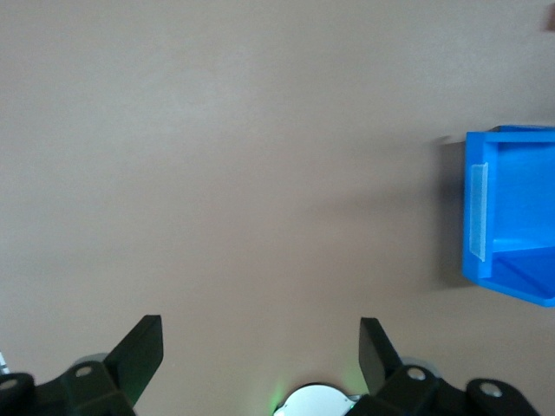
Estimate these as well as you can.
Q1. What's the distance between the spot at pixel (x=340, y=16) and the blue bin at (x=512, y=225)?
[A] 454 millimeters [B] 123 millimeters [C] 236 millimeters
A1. A

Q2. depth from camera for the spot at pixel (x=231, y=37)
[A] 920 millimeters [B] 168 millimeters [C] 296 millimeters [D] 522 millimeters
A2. D

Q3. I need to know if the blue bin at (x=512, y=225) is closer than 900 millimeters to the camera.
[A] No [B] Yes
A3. B

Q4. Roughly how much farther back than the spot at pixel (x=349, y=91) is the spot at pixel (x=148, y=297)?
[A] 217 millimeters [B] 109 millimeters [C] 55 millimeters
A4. B

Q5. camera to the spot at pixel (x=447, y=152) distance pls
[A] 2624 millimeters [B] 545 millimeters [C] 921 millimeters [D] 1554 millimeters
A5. B

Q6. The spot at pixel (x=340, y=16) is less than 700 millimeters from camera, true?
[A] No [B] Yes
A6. B

